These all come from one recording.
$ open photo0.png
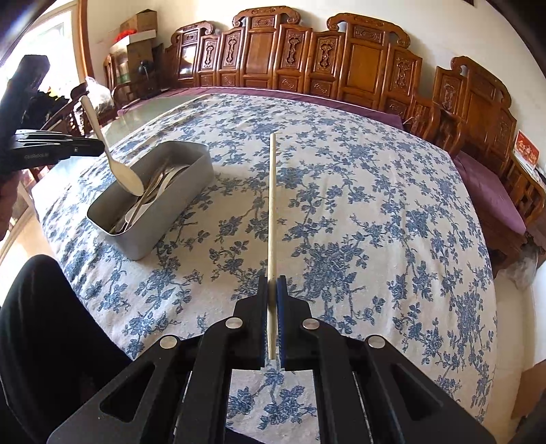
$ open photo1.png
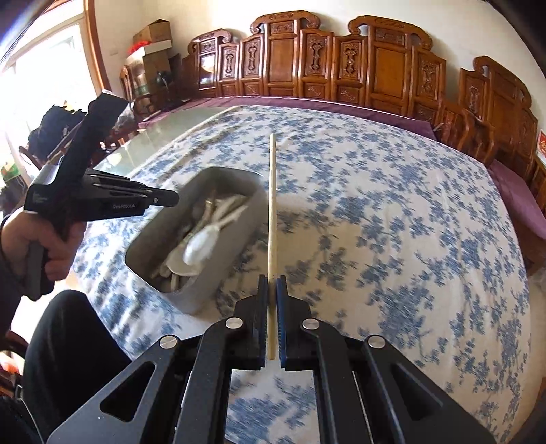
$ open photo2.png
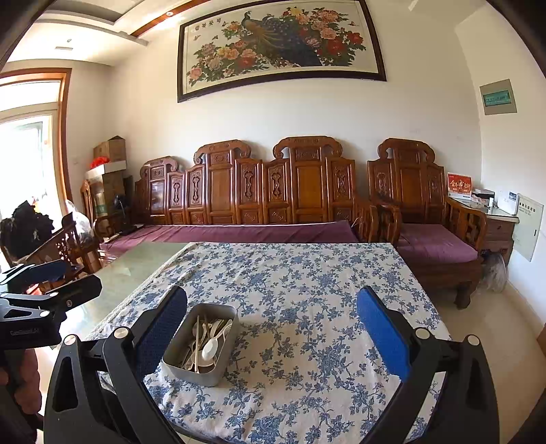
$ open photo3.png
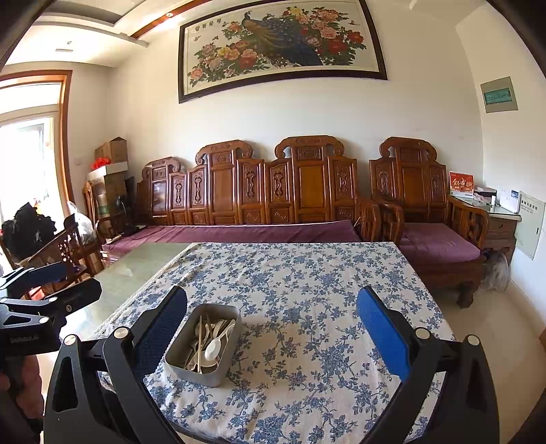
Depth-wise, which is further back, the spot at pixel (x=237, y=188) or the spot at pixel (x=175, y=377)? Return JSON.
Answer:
{"value": "spot at pixel (x=237, y=188)"}
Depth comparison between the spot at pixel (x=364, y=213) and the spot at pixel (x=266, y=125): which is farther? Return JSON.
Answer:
{"value": "spot at pixel (x=266, y=125)"}
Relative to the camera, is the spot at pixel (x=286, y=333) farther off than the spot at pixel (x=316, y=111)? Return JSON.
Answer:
{"value": false}
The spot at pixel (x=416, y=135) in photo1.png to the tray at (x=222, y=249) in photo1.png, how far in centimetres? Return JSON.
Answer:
{"value_cm": 66.0}
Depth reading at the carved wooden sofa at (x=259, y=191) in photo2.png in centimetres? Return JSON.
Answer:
{"value_cm": 160.9}
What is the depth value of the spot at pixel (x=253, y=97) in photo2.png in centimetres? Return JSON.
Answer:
{"value_cm": 146.1}
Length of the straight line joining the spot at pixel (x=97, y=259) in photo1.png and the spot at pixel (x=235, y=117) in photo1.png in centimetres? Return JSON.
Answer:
{"value_cm": 60.3}
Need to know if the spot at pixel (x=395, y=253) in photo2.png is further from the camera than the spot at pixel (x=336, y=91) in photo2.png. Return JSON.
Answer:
{"value": false}
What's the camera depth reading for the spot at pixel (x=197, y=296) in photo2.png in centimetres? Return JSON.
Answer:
{"value_cm": 62.0}
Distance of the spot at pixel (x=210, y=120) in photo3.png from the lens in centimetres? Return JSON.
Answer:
{"value_cm": 159.6}
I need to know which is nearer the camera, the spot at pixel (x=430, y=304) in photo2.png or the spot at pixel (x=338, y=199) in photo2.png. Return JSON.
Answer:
{"value": "spot at pixel (x=430, y=304) in photo2.png"}
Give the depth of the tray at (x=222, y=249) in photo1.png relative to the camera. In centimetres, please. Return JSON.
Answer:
{"value_cm": 23.1}
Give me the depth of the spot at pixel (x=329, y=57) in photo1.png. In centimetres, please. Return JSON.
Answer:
{"value_cm": 93.6}
